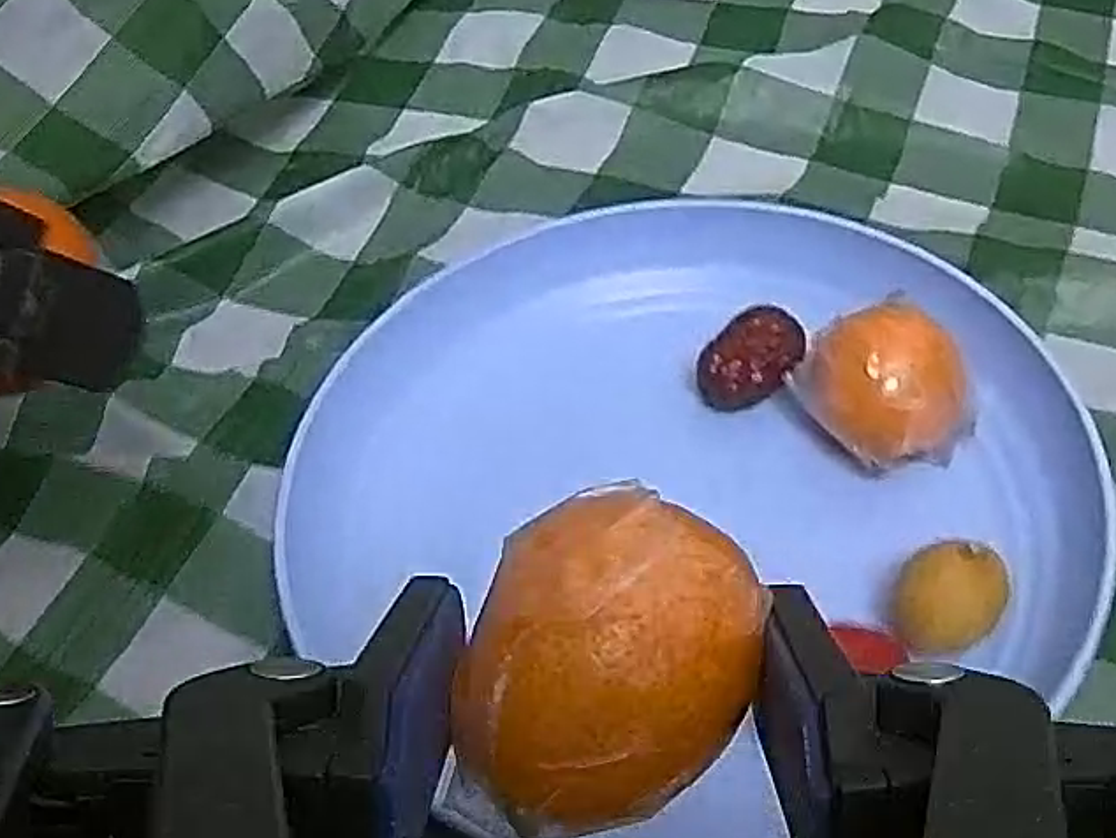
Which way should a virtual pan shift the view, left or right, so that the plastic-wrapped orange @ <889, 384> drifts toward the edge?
left

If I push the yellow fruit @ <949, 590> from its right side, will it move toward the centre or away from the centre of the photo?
toward the centre

